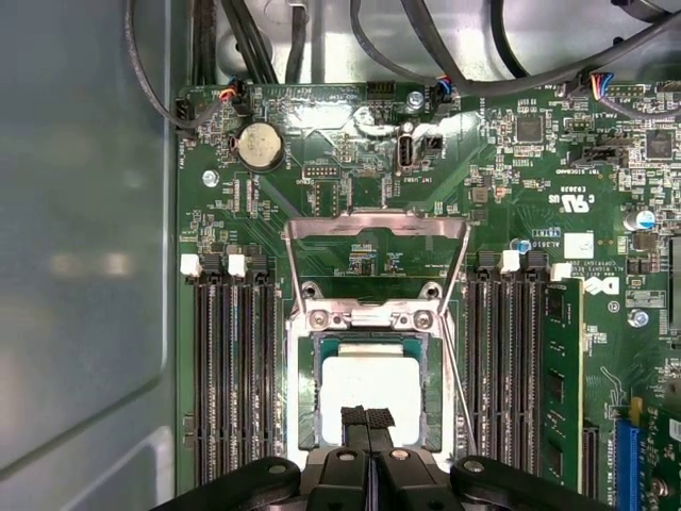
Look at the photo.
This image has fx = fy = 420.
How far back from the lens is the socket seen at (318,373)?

18.9 cm

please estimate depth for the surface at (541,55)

20.4 cm

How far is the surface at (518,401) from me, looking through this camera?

18.8 cm

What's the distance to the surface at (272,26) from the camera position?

21.3 cm

